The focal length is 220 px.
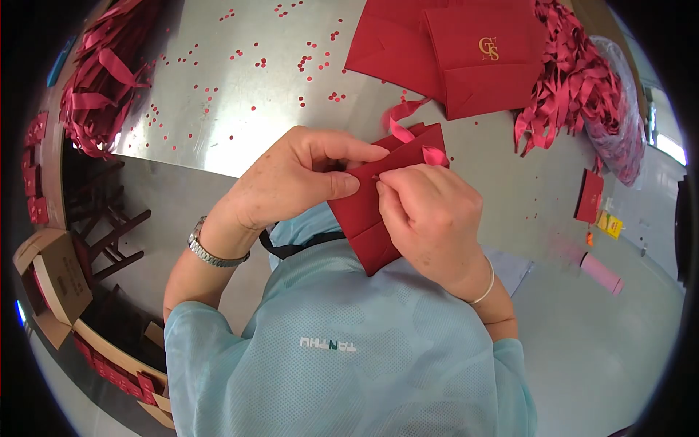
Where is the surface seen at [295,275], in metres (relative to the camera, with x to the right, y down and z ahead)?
(-0.072, 0.057, 0.271)

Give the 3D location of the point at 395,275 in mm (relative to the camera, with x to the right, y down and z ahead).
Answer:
(46, 48, 234)

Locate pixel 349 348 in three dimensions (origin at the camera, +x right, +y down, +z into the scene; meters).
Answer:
(-0.003, 0.094, 0.158)

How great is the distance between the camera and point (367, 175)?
0.19m

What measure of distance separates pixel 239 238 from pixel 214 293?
0.09 meters

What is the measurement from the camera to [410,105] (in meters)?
0.21

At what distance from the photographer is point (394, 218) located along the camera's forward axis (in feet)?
0.59

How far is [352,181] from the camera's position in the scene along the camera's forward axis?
181 millimetres

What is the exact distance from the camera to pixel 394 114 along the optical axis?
20.9cm

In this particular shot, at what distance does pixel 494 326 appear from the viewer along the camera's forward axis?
0.773 feet

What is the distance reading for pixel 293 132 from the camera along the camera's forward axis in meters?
0.15

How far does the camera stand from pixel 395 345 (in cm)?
16.9

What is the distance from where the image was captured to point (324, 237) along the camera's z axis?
324mm

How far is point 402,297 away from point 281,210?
0.14m
